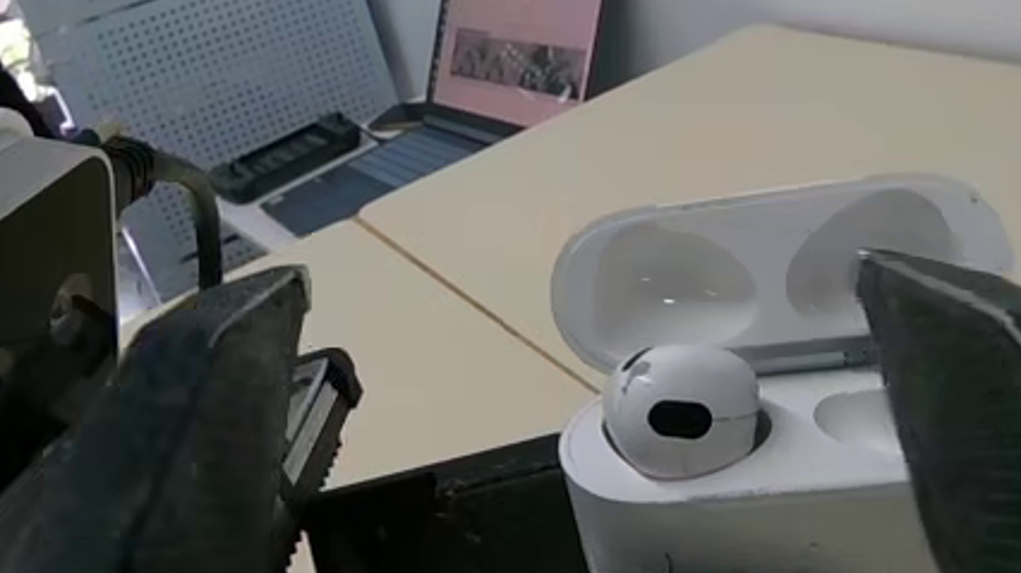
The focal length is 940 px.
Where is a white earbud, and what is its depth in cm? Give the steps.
Pixel: (681, 403)
Opposite edges: (606, 432), (756, 388)
Size in pixels = sqrt((756 - 606)**2 + (432 - 388)**2) = 156 px
Real size ~ 1.7 cm
Depth = focal length * real size / size in pixels = 940 * 1.7 / 156 = 10.2 cm
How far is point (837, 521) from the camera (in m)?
0.098
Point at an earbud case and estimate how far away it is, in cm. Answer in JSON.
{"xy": [751, 276], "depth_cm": 11.7}
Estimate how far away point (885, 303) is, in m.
0.093
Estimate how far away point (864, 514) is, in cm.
9.7
